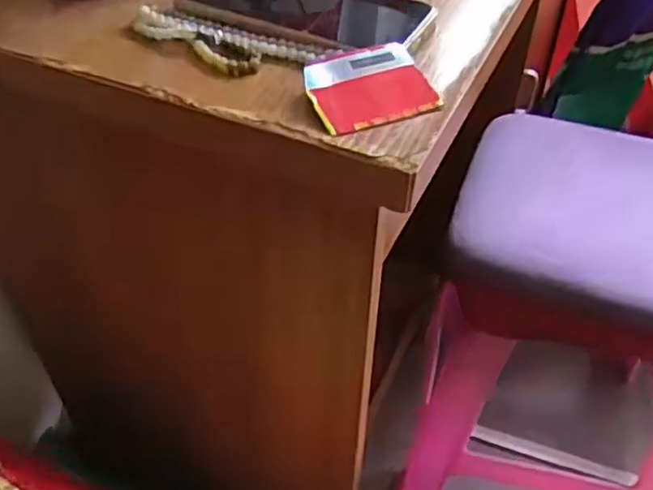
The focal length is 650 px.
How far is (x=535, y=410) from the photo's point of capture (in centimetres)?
111.3

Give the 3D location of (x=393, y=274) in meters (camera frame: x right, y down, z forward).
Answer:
(0.096, 0.043, 0.941)

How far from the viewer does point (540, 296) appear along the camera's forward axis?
627 millimetres

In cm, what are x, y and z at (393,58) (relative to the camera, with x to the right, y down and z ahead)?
(3.5, -9.7, 33.8)

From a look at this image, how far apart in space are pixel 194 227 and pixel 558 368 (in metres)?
0.801

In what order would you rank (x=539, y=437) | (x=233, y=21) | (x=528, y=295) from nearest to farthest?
(x=233, y=21) → (x=528, y=295) → (x=539, y=437)

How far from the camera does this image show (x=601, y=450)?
104.6 cm

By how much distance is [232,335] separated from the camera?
542 millimetres

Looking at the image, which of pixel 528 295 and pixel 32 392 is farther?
pixel 32 392

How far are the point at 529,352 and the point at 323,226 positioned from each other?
810 millimetres

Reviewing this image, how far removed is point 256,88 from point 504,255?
1.260 feet

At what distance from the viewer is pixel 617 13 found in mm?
864

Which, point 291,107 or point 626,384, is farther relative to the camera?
point 626,384

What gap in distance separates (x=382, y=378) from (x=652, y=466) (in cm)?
36.9

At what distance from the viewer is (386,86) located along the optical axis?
324mm

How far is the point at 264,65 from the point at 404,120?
8.6 centimetres

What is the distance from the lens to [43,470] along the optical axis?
558 millimetres

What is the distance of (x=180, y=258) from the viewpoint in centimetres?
50.6

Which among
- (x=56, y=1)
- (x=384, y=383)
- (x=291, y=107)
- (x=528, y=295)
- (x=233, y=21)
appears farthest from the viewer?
(x=384, y=383)

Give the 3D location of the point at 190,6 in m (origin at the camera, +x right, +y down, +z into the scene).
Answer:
(-0.082, -0.142, 0.388)

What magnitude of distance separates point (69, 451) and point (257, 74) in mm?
712

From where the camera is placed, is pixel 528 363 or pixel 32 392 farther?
pixel 528 363

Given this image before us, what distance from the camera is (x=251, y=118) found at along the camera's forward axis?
0.312 metres
